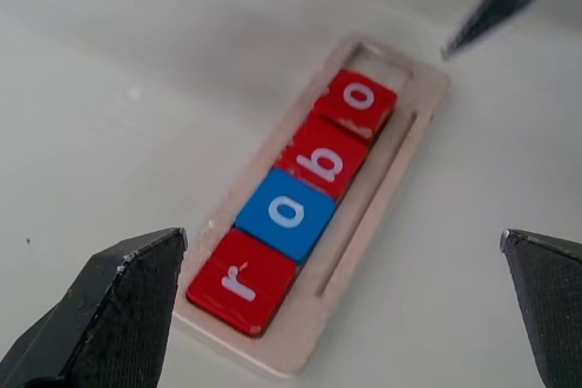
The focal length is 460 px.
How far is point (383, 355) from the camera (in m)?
0.167
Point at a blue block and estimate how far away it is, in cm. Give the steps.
Position in the image: (285, 215)
Edges: (254, 195), (319, 233)
Size in pixels = sqrt((319 - 254)**2 + (233 - 195)**2) = 75 px
True size ~ 3.0 cm
Distance = focal length * true size / size in pixels = 460 * 3.0 / 75 = 18.4 cm
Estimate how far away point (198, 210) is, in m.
0.183
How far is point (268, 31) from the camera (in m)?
0.229
